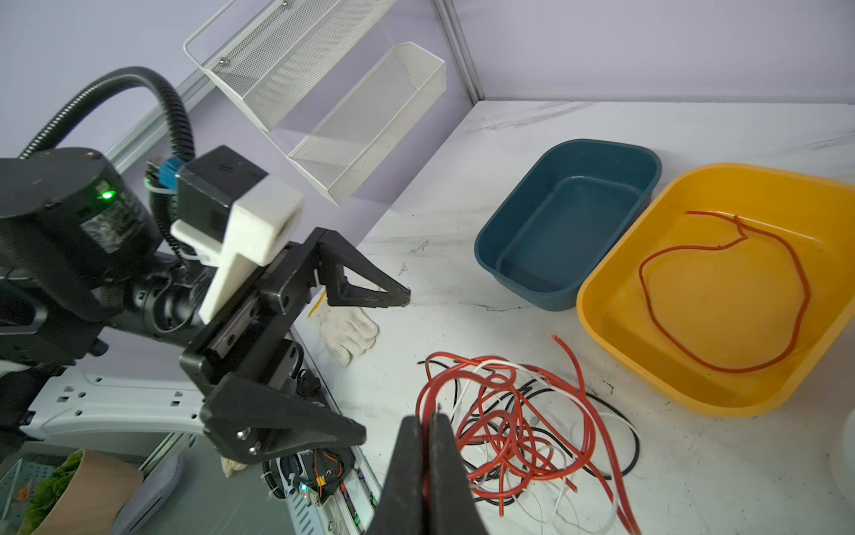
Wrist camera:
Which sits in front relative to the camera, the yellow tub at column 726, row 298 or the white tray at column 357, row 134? The yellow tub
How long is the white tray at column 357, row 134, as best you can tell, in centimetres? 33.8 centimetres
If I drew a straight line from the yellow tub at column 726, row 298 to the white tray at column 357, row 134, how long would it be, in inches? 25.0 inches
